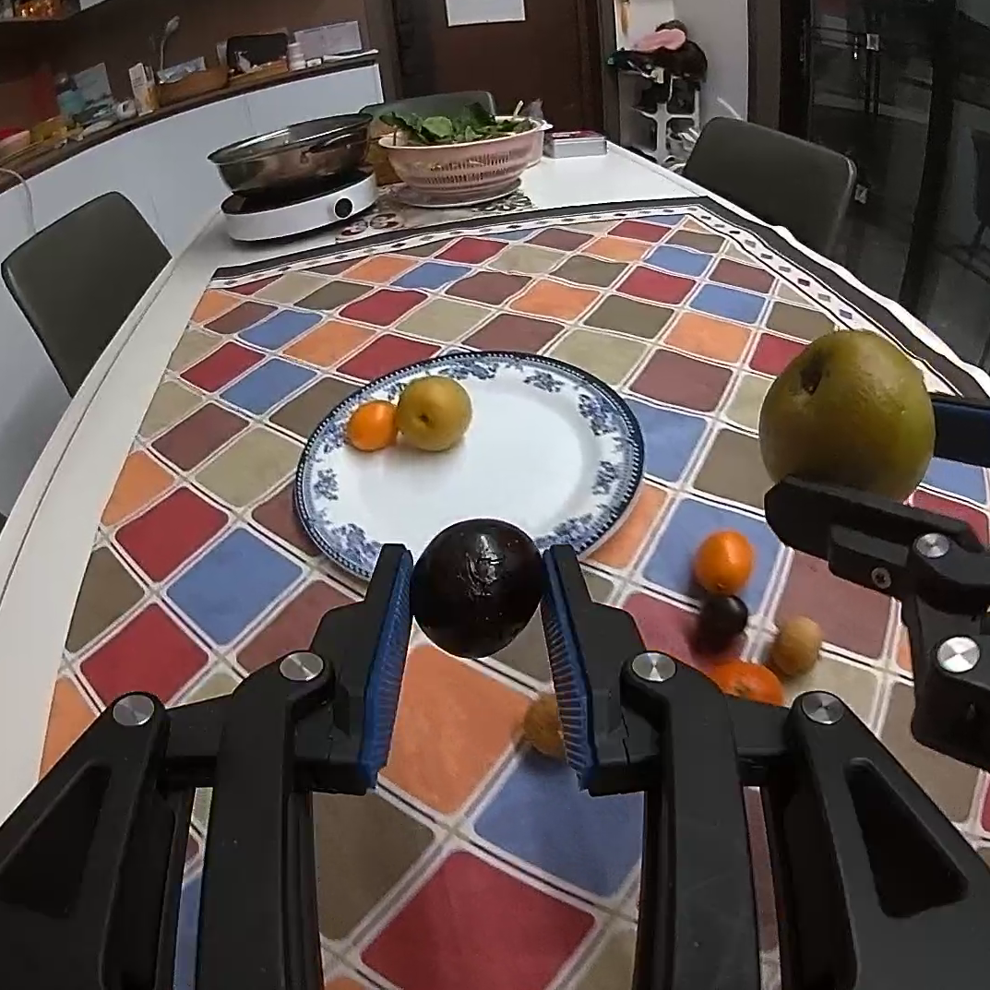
With the origin at the small dark fruit at pixel x=480, y=579 and x increasing to the left in the image, is the small orange at pixel x=725, y=554's x coordinate negative or positive?
=> Negative.
In top-left-origin pixel coordinates, would checking whether the y of the brownish fruit at pixel x=849, y=412 is below the y of the small dark fruit at pixel x=480, y=579 numerically return true?
=> Yes.
Suppose the robot picks up the small orange at pixel x=725, y=554, then the small dark fruit at pixel x=480, y=579. Which way does its hand move between the picks, right or left?
=> Left.
Which way does the brownish fruit at pixel x=849, y=412 travel if it's shoved inward, toward the photo's middle, right or left?
=> Left.
Should a centred tool travel towards or away from the right side of the frame to grab the brownish fruit at pixel x=849, y=412?
=> Towards.
